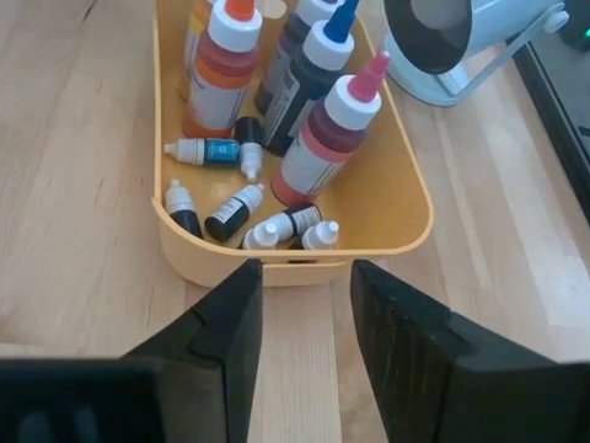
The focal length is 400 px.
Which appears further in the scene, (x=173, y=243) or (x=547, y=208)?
(x=547, y=208)

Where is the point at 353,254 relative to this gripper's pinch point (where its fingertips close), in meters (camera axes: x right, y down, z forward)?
(0.024, -0.003, 0.084)

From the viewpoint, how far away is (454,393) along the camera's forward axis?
6.0 centimetres

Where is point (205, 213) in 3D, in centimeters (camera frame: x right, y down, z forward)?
(-5.8, -0.5, 25.7)

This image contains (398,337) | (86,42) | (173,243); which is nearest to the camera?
(398,337)

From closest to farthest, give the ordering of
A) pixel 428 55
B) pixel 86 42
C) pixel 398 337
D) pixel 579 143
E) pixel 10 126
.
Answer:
1. pixel 398 337
2. pixel 10 126
3. pixel 86 42
4. pixel 428 55
5. pixel 579 143

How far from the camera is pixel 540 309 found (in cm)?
33.0

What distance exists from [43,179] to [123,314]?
97mm

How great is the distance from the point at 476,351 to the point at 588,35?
13.427 ft

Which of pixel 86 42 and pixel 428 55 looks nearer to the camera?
pixel 86 42

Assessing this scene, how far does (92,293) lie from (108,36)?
0.689 feet

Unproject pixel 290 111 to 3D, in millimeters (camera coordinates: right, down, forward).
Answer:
(-3, -73, 265)

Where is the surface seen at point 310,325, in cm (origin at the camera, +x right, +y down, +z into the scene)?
(0.9, 6.4, 24.9)

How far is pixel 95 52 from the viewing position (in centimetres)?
29.1

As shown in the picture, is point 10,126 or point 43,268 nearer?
point 43,268

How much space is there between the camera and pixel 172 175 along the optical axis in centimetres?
26.3

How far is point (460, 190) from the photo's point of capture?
1.201ft

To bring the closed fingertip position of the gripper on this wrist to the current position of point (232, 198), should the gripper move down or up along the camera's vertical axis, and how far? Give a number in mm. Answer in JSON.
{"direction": "up", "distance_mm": 33}

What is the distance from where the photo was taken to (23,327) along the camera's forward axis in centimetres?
18.9

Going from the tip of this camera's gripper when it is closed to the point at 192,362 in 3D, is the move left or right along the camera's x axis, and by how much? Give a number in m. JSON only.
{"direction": "left", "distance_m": 0.018}

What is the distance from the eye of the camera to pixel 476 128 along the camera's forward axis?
425 mm

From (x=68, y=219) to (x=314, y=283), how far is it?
149mm

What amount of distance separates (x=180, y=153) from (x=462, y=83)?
308 mm

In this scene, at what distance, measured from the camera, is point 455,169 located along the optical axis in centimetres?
37.9

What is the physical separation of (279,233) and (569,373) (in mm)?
213

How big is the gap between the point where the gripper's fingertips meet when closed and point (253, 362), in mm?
28

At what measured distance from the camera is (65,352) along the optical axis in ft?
0.627
